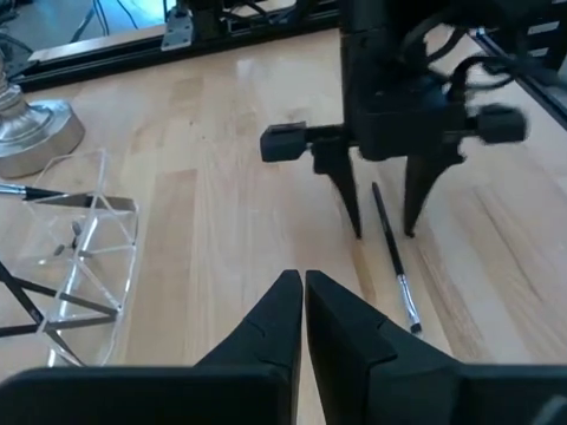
- What distance is there between the shaft at 391,244 and pixel 376,150? Give it in cm. Digits only.
= 12.2
- Depth estimate for pixel 30,24, please. Give it in cm. Digits only.
= 337.3
- What's the distance to the shaft at 391,244 from the camera position? Give it in cm. Digits only.
= 32.3
- Pixel 330,100 and pixel 376,150: which of them is farther from the lens?
= pixel 330,100
- distance from camera to pixel 468,268? Give it in cm. Digits only.
= 30.2
- how far is it pixel 285,143 to pixel 30,24
Give it in cm. Digits only.
= 422.9
